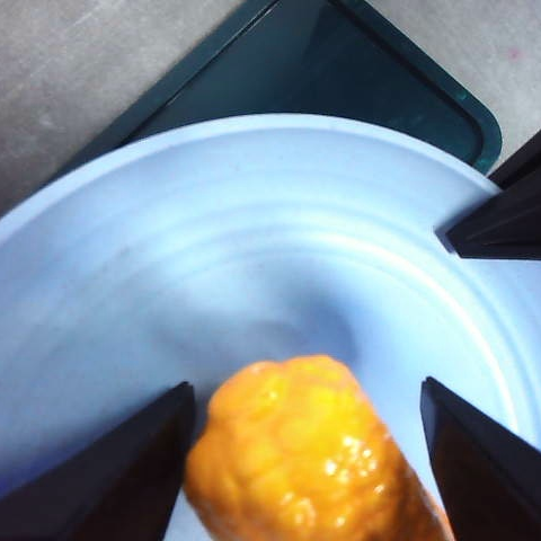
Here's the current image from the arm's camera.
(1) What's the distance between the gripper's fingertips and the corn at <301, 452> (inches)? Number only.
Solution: 1.2
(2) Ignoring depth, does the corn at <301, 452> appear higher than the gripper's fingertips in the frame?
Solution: no
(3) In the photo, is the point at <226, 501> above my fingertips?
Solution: no
